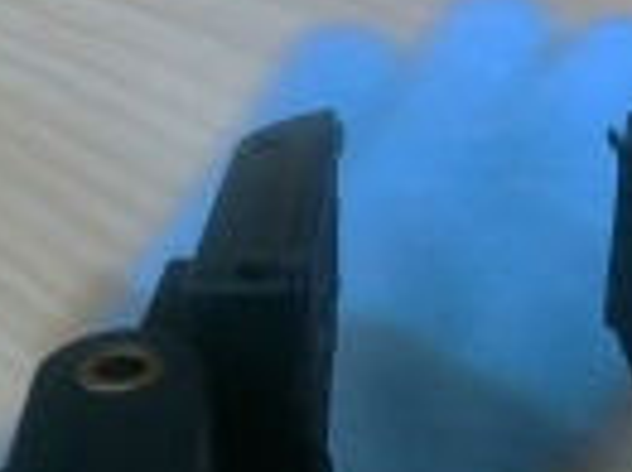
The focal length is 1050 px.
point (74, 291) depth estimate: 0.170 m
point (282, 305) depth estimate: 0.076 m
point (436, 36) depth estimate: 0.186 m
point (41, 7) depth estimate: 0.198 m
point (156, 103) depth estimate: 0.185 m
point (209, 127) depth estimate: 0.182 m
